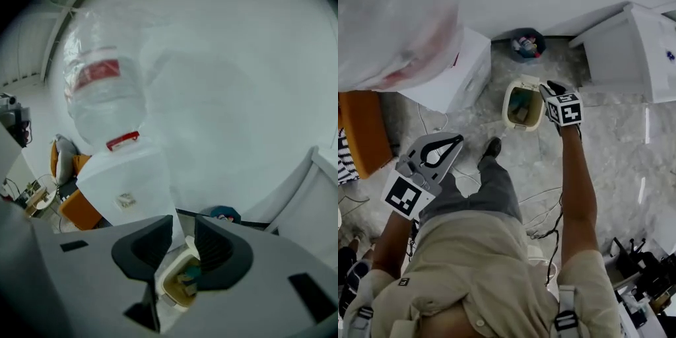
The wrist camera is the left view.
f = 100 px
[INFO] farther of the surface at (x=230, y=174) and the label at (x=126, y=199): The surface at (x=230, y=174).
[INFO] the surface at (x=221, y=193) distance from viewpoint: 22.9 inches.
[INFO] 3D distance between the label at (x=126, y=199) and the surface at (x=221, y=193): 21.6 inches.
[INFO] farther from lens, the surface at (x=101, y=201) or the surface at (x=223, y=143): The surface at (x=223, y=143).
